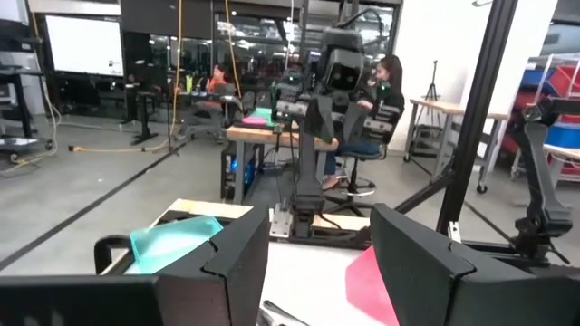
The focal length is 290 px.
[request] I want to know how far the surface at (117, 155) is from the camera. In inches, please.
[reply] approximately 141.9 inches
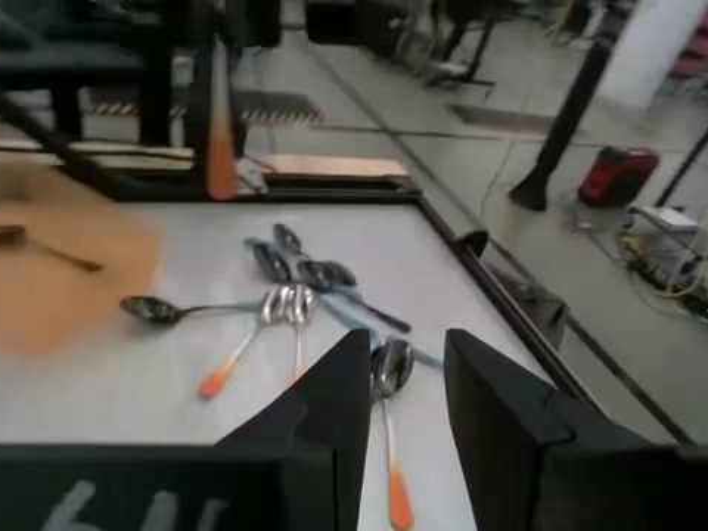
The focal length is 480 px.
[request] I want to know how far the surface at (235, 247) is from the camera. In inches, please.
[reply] approximately 27.2 inches
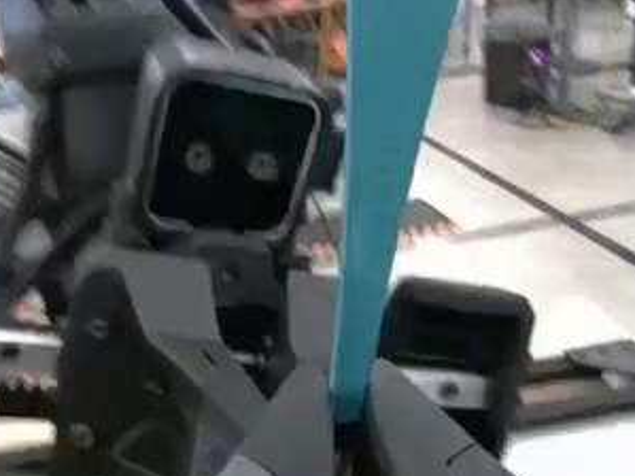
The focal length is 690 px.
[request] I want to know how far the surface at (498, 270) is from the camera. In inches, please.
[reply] approximately 110.2 inches
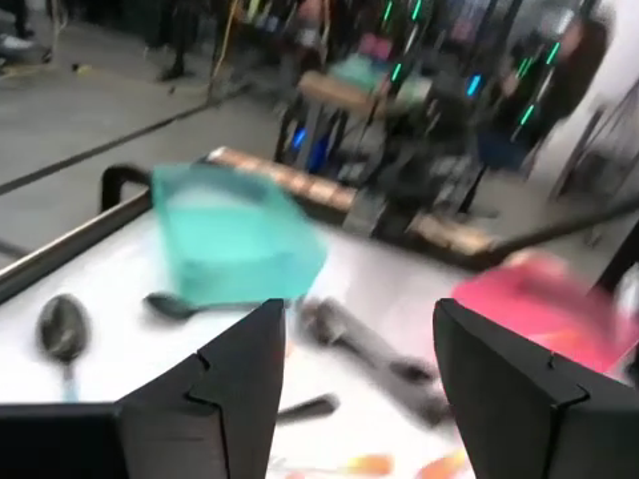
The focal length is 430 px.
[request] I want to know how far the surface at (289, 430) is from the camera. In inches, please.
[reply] approximately 15.2 inches
